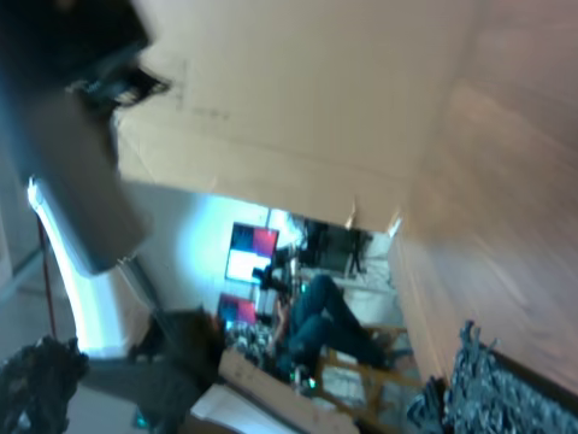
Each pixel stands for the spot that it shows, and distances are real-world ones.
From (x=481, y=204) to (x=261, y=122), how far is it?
0.46 metres

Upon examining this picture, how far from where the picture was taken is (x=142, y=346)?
370mm

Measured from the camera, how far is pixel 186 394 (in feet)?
1.22

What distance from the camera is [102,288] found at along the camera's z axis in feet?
1.14

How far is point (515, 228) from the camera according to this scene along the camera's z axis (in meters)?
0.52

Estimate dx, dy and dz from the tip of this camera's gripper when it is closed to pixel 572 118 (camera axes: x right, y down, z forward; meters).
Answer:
(0.339, -0.150, 0.379)

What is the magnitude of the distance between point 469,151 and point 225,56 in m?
0.50

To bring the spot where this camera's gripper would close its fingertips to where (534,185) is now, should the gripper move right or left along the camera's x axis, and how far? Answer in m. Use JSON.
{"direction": "right", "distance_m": 0.316}

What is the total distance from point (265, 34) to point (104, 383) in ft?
2.16

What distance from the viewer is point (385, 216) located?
36.90 inches

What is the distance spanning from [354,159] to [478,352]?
811mm

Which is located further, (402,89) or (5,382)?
(402,89)

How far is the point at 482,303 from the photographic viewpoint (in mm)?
552

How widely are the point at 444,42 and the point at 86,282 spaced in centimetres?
74.2

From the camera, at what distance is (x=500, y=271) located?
532 millimetres

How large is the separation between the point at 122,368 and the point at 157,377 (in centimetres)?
3.4

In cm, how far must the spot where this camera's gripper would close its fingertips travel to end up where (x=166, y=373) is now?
31.3

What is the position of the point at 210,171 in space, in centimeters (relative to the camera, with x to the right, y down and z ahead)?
(-18.7, -10.7, 91.7)

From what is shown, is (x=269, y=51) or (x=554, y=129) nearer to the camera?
(x=554, y=129)

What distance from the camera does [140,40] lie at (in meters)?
0.20

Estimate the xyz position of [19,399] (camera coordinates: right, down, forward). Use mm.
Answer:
(-51, 35, 71)

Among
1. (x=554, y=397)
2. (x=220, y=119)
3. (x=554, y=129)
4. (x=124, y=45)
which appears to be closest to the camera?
(x=554, y=397)

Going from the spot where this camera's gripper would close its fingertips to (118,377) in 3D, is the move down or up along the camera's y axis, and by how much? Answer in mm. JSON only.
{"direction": "down", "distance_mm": 118}

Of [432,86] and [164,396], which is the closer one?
[164,396]

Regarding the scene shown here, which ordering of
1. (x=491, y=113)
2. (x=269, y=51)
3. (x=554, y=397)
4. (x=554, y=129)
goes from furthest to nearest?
1. (x=269, y=51)
2. (x=491, y=113)
3. (x=554, y=129)
4. (x=554, y=397)

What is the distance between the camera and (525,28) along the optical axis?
2.053 ft

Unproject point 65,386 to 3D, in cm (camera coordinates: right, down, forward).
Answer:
(-5.1, 3.9, 8.6)
